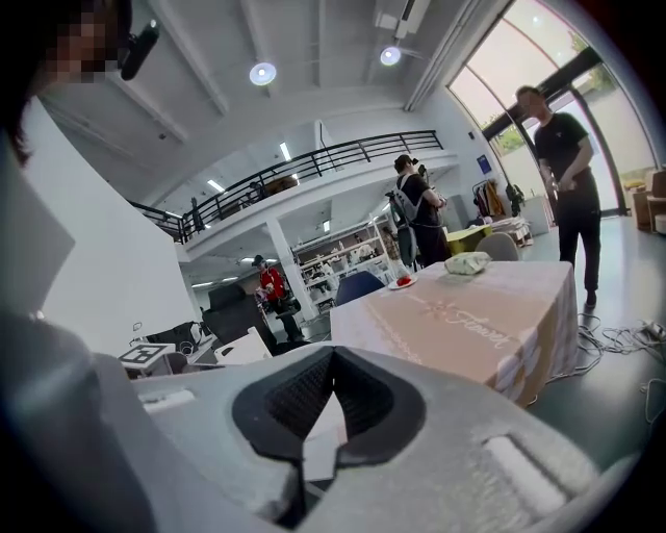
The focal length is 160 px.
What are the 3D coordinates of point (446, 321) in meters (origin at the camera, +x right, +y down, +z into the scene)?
(0.263, 0.128, 0.313)

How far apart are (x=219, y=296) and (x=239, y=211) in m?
2.596

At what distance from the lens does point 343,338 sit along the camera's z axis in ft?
1.447

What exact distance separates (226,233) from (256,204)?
93.4 cm

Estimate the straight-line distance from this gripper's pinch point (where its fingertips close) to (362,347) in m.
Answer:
0.307

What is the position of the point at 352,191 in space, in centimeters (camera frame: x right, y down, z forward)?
(39.2, -168.8, 329.9)

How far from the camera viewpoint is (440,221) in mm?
1407

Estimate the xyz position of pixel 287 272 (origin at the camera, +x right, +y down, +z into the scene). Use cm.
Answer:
(-94.2, 11.4, 307.6)

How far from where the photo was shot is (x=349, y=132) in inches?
134.04

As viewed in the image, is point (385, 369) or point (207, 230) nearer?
point (385, 369)

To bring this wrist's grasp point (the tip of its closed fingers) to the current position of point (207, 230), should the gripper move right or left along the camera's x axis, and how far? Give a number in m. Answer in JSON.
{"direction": "left", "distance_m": 2.844}

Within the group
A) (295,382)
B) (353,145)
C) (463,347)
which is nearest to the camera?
(295,382)

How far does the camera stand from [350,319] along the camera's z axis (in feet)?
1.884

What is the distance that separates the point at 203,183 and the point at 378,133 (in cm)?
559.0

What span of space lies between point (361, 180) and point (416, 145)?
7.492 ft

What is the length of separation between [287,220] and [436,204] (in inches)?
126.61

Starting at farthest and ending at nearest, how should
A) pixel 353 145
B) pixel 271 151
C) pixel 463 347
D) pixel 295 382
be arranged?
pixel 271 151, pixel 353 145, pixel 463 347, pixel 295 382

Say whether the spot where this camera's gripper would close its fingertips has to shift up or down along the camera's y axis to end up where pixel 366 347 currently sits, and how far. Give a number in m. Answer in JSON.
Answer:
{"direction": "down", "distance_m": 0.144}

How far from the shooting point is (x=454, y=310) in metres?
0.335

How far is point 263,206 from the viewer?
2.992m

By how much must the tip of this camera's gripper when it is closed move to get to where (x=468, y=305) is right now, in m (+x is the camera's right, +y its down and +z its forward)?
(0.345, 0.045, 0.213)

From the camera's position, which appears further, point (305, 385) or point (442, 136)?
point (442, 136)

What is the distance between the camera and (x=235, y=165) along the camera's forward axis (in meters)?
3.961

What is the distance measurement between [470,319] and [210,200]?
15.546ft

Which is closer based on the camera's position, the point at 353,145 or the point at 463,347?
the point at 463,347

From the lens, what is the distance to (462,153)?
9.796ft

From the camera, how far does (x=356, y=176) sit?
3174 mm
